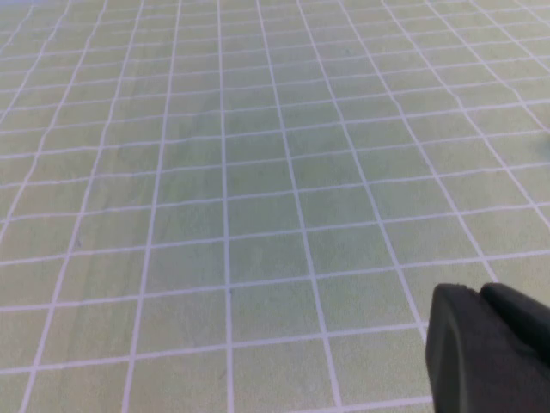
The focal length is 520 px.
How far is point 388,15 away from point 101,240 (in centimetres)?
41.2

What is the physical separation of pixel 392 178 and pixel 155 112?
21.3 centimetres

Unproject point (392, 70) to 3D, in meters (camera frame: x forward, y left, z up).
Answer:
(0.474, -0.109, 0.130)

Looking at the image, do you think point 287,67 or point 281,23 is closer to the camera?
point 287,67

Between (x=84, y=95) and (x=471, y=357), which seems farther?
(x=84, y=95)

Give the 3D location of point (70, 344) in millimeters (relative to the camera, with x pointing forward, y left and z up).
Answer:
(268, 103, -67)

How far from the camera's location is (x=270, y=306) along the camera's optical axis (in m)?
0.278

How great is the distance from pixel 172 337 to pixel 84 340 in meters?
0.045

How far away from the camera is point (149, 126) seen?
1.399 feet

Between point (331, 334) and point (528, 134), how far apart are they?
0.230 meters

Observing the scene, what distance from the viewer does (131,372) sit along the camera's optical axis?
0.253m

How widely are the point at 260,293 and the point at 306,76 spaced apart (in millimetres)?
259

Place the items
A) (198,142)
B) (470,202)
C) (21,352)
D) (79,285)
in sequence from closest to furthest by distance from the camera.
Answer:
(21,352) → (79,285) → (470,202) → (198,142)

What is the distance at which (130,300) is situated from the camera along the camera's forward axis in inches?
11.30

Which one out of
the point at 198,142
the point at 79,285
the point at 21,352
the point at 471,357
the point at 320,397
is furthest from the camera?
the point at 198,142

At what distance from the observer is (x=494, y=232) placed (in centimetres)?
30.8

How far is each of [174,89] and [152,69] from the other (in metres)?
0.052

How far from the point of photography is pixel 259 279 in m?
0.293

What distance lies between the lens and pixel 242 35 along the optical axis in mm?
558

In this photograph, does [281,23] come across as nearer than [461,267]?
No

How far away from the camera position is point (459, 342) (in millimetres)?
87

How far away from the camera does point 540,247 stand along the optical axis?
297 millimetres

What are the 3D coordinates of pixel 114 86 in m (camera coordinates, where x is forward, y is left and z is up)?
(0.485, 0.146, 0.118)
